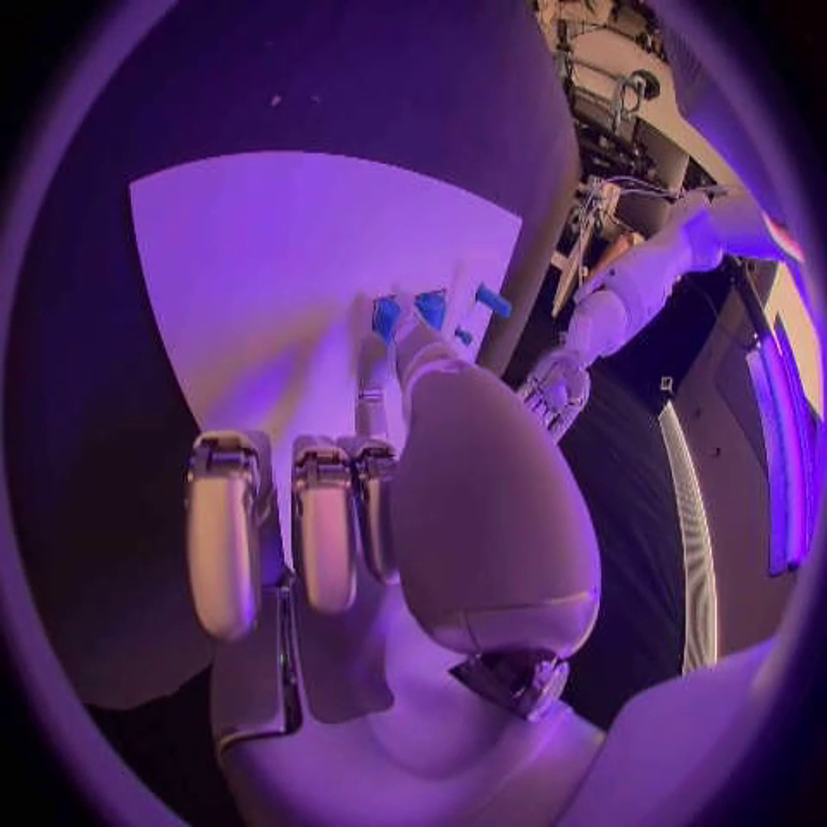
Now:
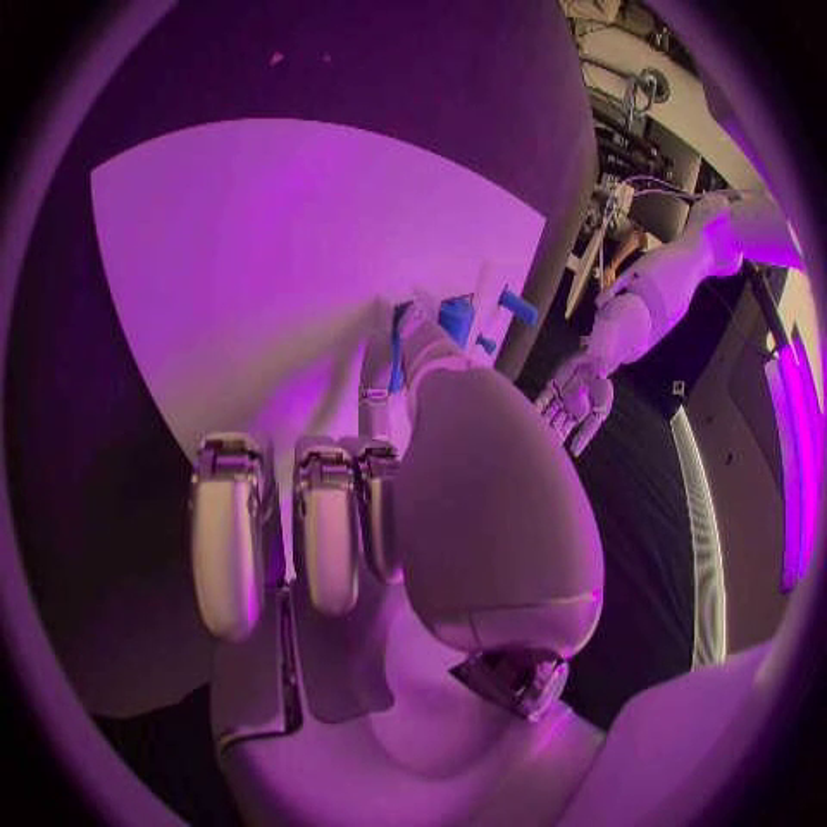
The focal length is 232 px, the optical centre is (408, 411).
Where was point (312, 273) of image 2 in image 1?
[311, 275]
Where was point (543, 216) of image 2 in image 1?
[519, 218]
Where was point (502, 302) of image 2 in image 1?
[478, 298]
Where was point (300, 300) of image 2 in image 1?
[301, 297]
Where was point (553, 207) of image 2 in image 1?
[530, 210]
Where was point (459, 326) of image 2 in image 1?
[432, 318]
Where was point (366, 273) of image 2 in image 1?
[354, 275]
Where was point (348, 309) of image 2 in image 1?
[340, 305]
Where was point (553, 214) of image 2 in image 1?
[530, 216]
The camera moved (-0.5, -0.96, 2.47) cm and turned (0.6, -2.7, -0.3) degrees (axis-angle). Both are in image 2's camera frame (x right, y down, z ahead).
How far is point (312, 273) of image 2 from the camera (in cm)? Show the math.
In image 1: (311, 275)
Lens distortion: too large to triangulate
Estimated depth ~ 8.9 cm
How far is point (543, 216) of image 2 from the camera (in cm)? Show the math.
In image 1: (519, 218)
Lens distortion: too large to triangulate
Estimated depth ~ 24.4 cm
